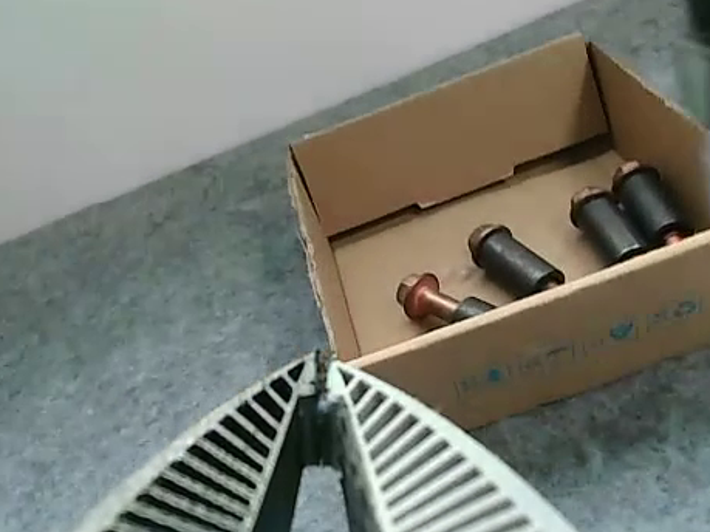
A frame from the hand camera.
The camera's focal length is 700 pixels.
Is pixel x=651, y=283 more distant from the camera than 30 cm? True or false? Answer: False
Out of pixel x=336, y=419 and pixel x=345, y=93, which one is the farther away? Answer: Pixel x=345, y=93
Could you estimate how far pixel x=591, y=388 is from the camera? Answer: ~24.7 cm
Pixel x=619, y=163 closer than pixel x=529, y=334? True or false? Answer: False
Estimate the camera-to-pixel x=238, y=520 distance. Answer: ~9.1 cm
